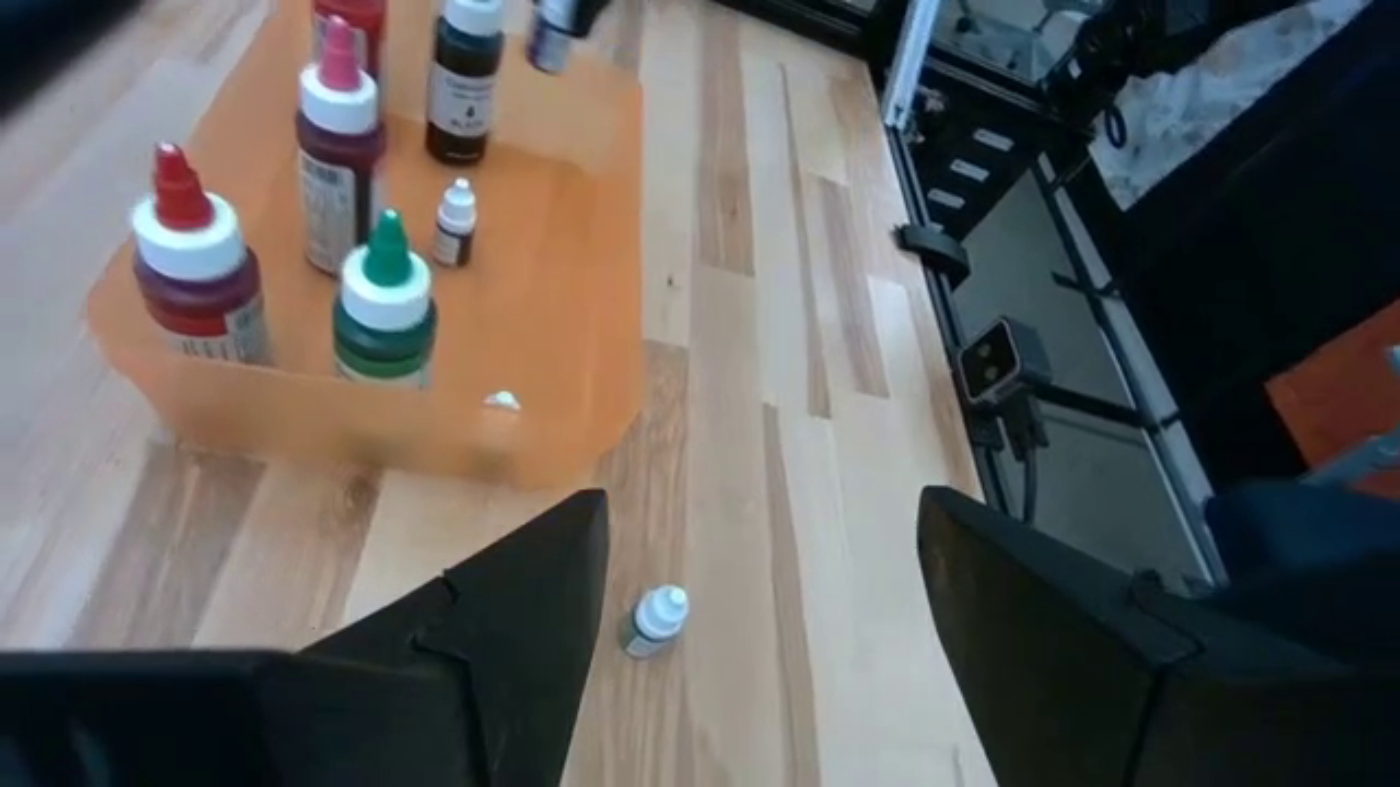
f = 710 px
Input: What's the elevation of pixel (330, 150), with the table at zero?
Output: Approx. 7.6 cm
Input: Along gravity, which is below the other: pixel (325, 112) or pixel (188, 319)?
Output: Pixel (188, 319)
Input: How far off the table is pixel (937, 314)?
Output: Approx. 0.0 cm
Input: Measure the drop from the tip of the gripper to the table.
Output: Approx. 19.7 cm
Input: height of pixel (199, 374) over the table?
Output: Approx. 5.6 cm
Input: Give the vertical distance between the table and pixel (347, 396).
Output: Approx. 5.7 cm
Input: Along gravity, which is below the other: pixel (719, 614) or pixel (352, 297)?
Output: Pixel (719, 614)
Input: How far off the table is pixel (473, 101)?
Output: Approx. 4.8 cm
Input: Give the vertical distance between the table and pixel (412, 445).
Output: Approx. 2.5 cm
